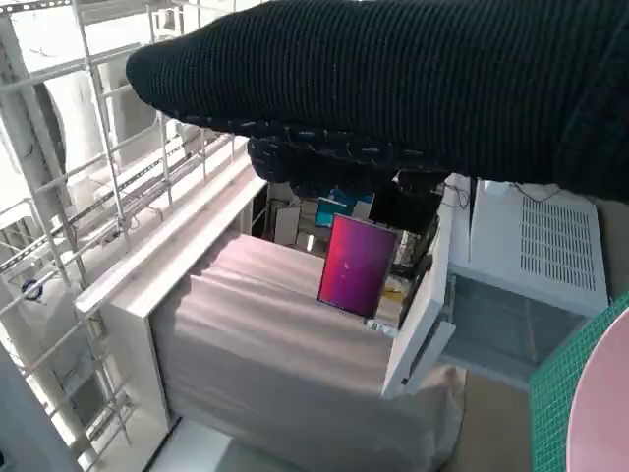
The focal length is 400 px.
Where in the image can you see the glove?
(393, 88)

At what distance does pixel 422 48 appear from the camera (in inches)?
3.02
